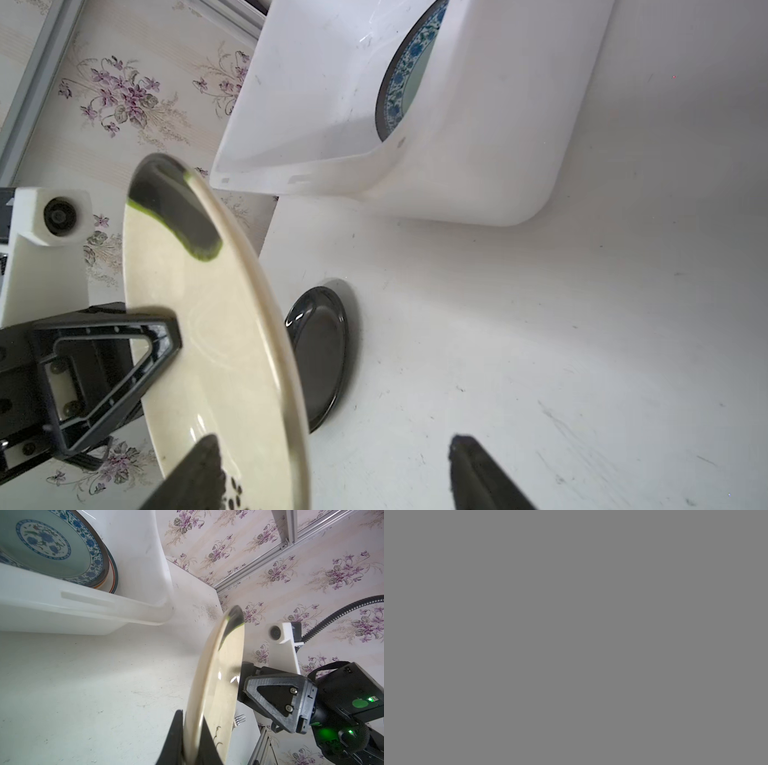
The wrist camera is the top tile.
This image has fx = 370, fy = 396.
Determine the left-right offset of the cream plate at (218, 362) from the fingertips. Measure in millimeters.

Roughly 45 mm left.

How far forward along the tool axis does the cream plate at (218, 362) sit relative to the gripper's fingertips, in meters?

0.056 m more.

